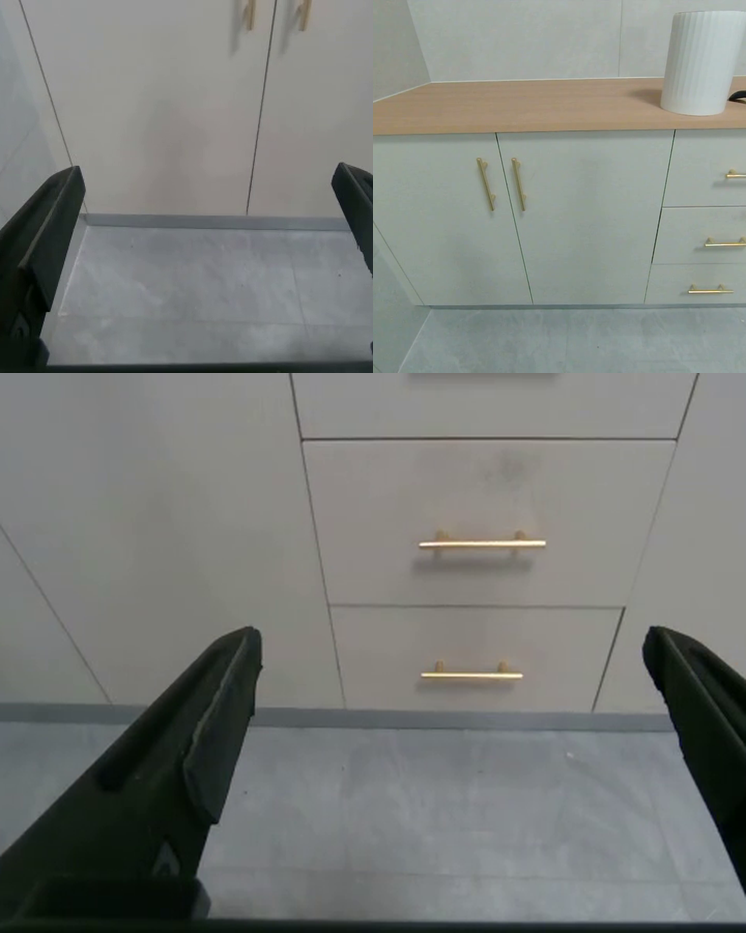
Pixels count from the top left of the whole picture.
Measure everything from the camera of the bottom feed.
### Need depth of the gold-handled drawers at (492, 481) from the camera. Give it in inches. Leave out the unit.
23

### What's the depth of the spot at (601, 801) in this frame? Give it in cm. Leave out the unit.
81

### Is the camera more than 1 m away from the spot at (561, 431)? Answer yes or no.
no

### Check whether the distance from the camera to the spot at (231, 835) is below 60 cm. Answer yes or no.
no

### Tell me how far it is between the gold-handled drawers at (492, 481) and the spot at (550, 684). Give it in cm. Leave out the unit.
38

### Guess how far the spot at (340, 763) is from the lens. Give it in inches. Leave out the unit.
35

